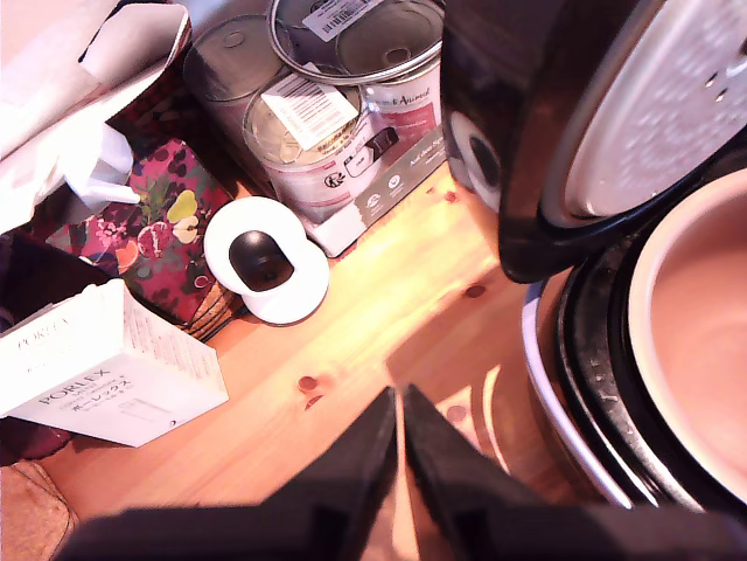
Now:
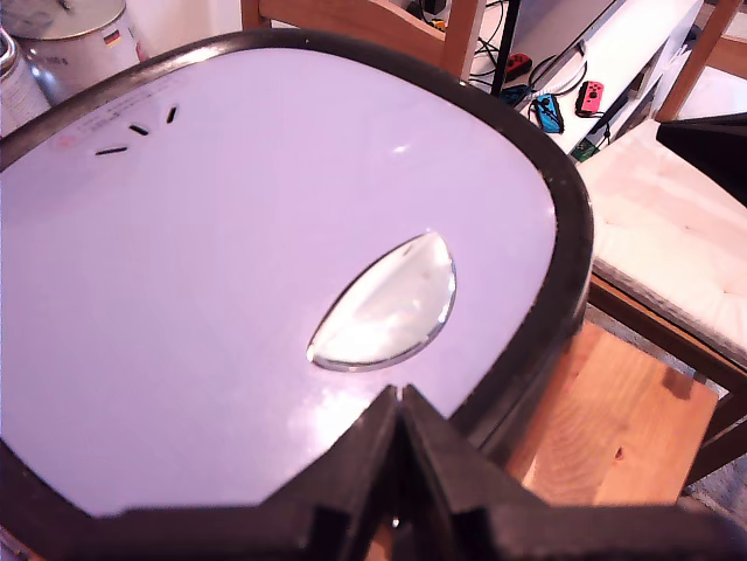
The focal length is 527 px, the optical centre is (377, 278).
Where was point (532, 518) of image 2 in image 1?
on the gripper
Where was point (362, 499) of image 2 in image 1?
on the gripper
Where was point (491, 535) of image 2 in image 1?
on the gripper
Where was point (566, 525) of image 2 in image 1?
on the gripper
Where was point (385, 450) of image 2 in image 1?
on the gripper
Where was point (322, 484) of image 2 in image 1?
on the gripper
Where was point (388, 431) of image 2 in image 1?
on the gripper
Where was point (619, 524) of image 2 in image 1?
on the gripper
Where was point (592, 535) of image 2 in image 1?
on the gripper
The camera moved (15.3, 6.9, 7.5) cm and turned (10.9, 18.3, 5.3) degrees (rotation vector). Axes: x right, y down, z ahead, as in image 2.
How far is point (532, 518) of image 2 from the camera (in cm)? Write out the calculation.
Match in image 1: it moves with the camera, so can't triangulate
Depth ≈ 5.5 cm
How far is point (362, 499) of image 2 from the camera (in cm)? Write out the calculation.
Match in image 1: it moves with the camera, so can't triangulate
Depth ≈ 8.1 cm
